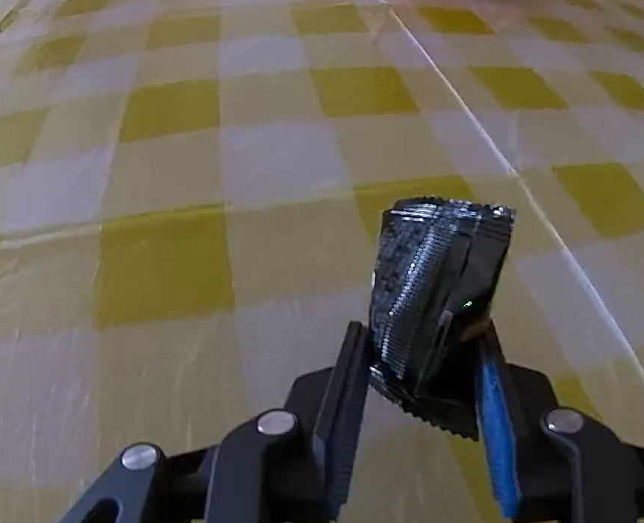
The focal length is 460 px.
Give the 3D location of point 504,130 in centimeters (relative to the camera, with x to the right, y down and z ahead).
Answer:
(10.4, -7.6, 24.3)

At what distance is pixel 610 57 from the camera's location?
1.100ft

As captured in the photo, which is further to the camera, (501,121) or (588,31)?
(588,31)

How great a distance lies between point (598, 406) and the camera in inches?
5.49

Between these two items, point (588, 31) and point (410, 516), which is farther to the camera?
point (588, 31)

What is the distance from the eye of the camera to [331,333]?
0.526 ft

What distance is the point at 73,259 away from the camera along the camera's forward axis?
0.175m

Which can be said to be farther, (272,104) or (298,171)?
(272,104)

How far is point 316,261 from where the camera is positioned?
180mm

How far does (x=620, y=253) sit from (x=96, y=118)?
0.290 metres

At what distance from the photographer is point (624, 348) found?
154 mm

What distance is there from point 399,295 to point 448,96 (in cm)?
19.7

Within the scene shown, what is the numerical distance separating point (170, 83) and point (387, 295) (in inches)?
8.61

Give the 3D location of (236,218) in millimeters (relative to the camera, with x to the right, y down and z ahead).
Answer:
(-37, -18, 192)

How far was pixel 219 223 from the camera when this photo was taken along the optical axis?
19.1cm

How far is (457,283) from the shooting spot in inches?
4.07

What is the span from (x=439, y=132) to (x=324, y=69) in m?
0.090
